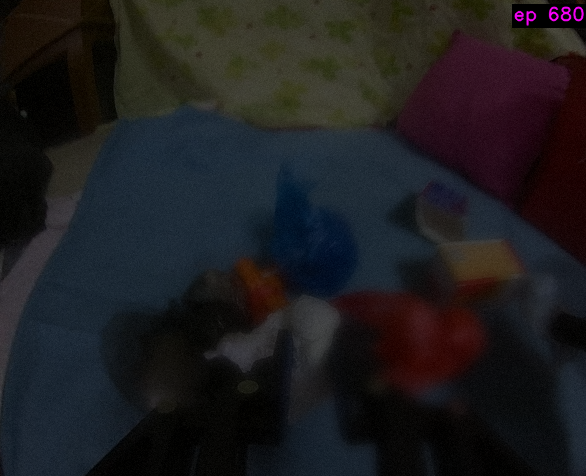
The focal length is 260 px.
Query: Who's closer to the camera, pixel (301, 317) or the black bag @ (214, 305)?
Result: Pixel (301, 317)
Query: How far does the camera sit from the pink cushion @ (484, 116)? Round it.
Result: Approx. 34 centimetres
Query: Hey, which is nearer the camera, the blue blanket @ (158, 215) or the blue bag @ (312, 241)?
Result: The blue bag
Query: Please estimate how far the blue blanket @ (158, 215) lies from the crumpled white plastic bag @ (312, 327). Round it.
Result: Approx. 28 centimetres
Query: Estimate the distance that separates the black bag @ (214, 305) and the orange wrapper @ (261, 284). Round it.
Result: Approx. 5 centimetres
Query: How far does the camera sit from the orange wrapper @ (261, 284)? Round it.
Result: Approx. 21 centimetres
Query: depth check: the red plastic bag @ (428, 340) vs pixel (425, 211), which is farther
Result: Pixel (425, 211)
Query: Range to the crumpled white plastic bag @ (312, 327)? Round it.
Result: Approx. 12 centimetres
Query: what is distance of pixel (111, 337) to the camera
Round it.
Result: Approx. 14 centimetres
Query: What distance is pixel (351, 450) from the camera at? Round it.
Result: Approx. 12 centimetres
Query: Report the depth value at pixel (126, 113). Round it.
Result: Approx. 70 centimetres
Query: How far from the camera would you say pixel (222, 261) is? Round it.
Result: Approx. 25 centimetres
